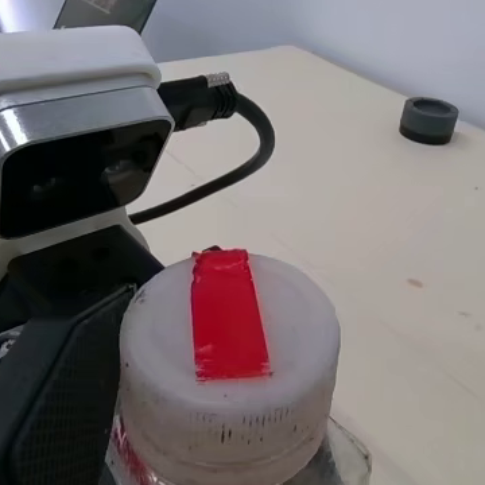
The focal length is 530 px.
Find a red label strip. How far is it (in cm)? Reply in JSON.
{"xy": [231, 350], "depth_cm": 8.8}
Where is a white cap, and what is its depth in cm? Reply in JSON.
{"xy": [218, 438], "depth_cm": 8.4}
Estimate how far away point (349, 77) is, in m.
0.80
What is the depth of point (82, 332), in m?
0.08
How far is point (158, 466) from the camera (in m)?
0.09
